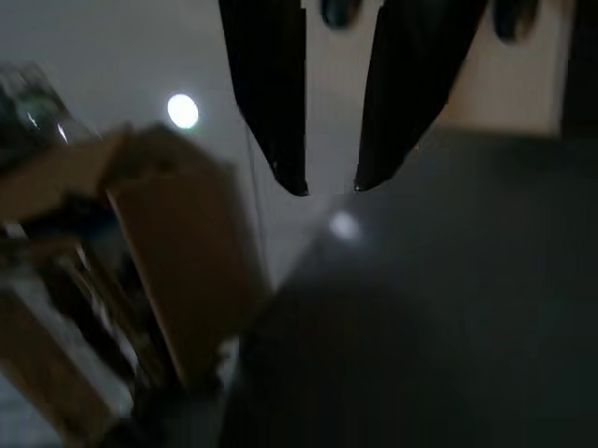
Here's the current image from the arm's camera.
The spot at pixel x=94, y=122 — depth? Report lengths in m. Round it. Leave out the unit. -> 0.66
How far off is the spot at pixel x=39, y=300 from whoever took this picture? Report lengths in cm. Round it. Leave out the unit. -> 37
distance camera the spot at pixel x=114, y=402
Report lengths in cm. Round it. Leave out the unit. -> 41
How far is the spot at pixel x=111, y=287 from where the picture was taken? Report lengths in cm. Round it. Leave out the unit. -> 42
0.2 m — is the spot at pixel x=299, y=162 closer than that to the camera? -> Yes.
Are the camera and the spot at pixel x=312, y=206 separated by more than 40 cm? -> Yes.
